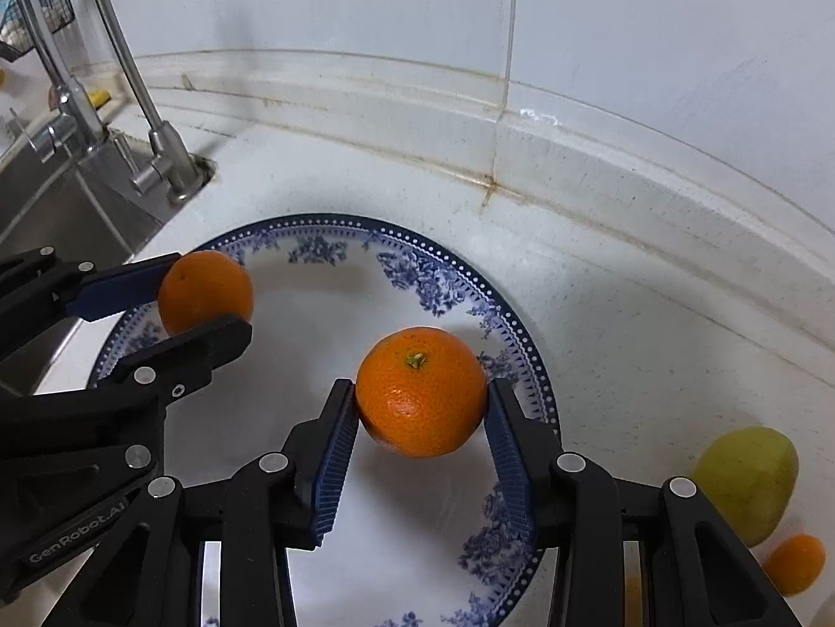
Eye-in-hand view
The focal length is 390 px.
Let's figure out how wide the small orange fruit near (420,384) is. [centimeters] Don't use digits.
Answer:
four centimetres
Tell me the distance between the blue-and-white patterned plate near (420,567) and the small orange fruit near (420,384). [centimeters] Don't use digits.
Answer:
seven centimetres
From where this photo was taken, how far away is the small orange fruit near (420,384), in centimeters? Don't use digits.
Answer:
ten centimetres
